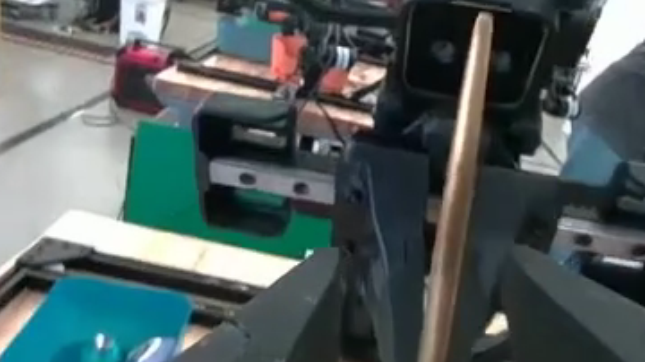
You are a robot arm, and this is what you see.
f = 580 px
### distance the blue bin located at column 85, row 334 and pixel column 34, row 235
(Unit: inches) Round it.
~79 in

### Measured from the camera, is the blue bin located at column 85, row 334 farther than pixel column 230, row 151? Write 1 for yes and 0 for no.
1

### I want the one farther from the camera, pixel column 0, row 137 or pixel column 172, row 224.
Pixel column 0, row 137

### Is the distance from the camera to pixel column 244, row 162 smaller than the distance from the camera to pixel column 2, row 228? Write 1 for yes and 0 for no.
1

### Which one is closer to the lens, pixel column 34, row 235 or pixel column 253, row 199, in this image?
Pixel column 253, row 199

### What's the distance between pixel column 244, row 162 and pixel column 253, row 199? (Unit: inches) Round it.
~1 in

